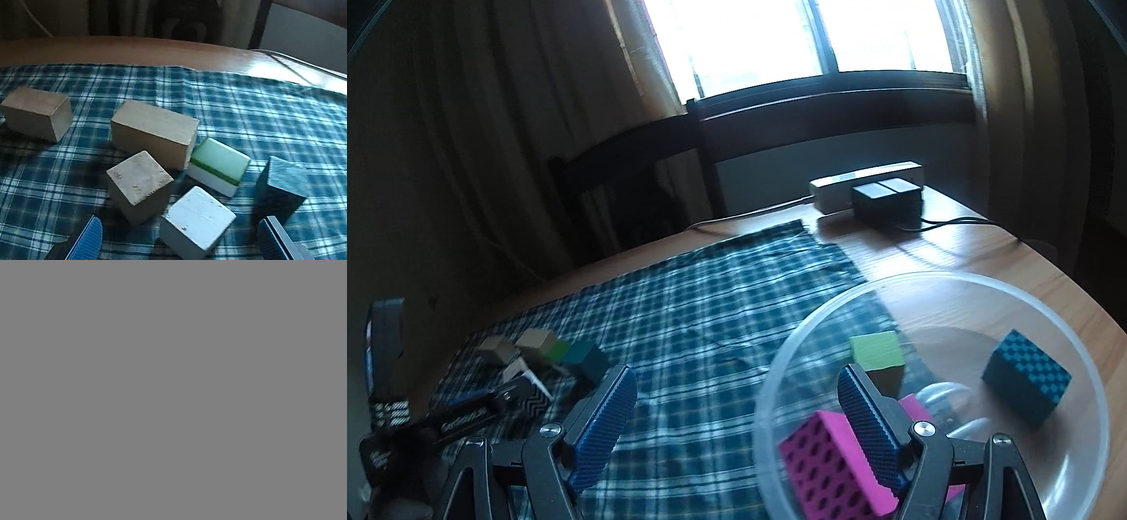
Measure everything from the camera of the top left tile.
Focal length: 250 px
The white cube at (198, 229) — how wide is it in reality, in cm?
Around 3.1cm across.
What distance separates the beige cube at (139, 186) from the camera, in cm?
Somewhere near 14.1cm.
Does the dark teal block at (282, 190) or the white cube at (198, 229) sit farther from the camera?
The dark teal block is further.
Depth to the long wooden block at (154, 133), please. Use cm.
17.2cm from the camera.
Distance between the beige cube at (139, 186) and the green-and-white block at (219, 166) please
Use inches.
Looks like 2.3in.
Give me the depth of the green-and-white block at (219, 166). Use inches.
It's 6.7in away.
